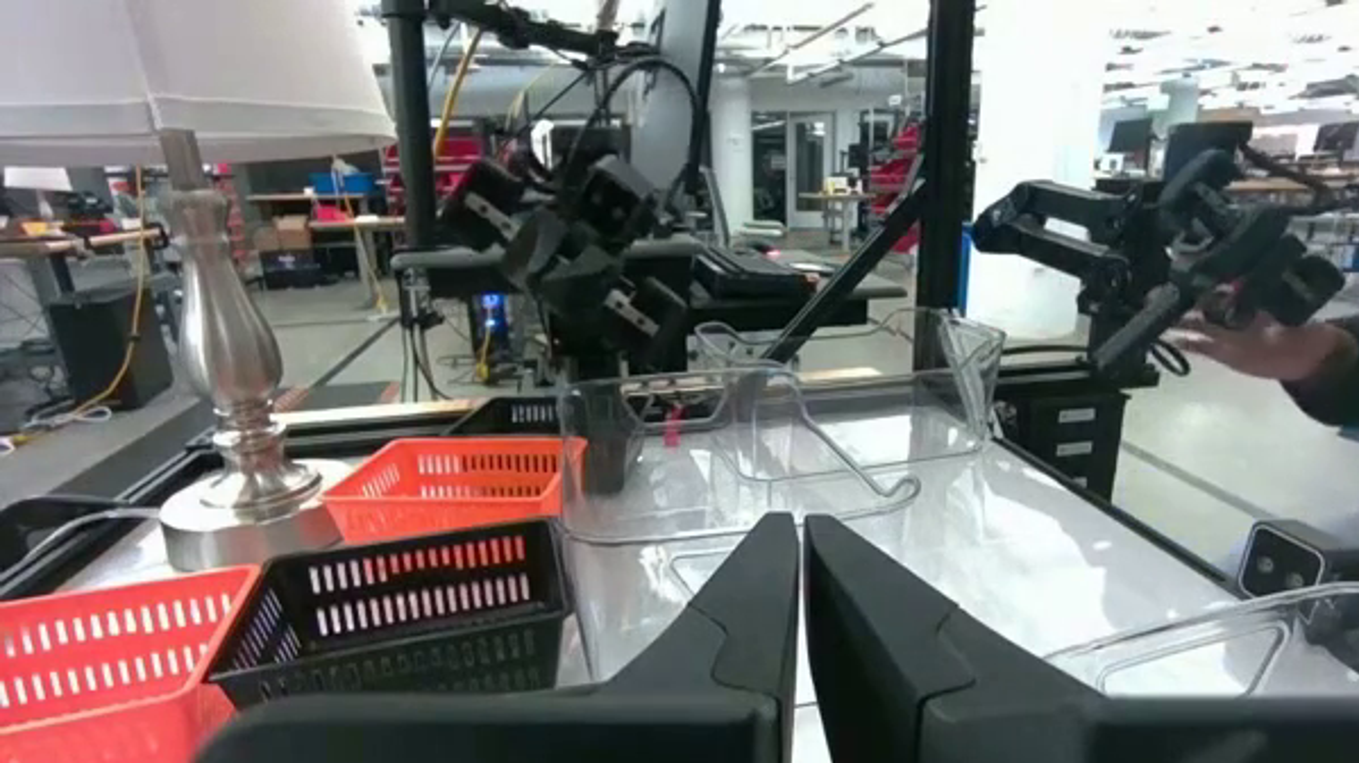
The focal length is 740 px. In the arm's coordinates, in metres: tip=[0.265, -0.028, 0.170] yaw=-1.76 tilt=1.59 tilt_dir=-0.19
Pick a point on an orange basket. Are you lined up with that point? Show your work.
Orange basket: at (107, 745)
Spot straight below the gripper: below the picture
Error right in the picture ~ -0.255 m
Error up in the picture ~ 0.125 m
Picture right, in the arm's axes = (cos(yaw), sin(yaw)) = (cos(-1.76), sin(-1.76)) = (-0.188, -0.982)
Picture up, in the arm's axes = (-sin(yaw), cos(yaw)) = (0.982, -0.188)
Move = error right * picture right + error up * picture up = -0.255 * (-0.188, -0.982) + 0.125 * (0.982, -0.188) = (0.171, 0.227) m
Target = tip + move = (0.265, -0.028) + (0.171, 0.227) = (0.436, 0.199) m
Length of the move = sqrt(0.171**2 + 0.227**2) = 0.284 m
Lined up (within 0.02 m)? 0.284 >= 0.02, so no
